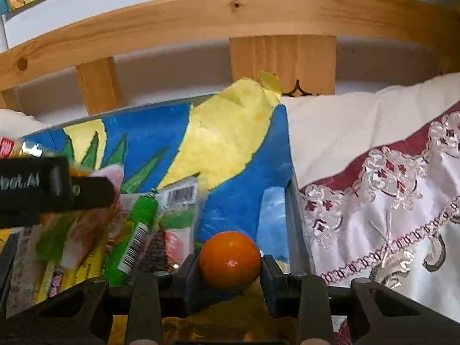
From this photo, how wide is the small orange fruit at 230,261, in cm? Looks like 2.7 cm.
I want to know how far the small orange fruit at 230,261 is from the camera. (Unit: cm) It's 12.4 cm away.
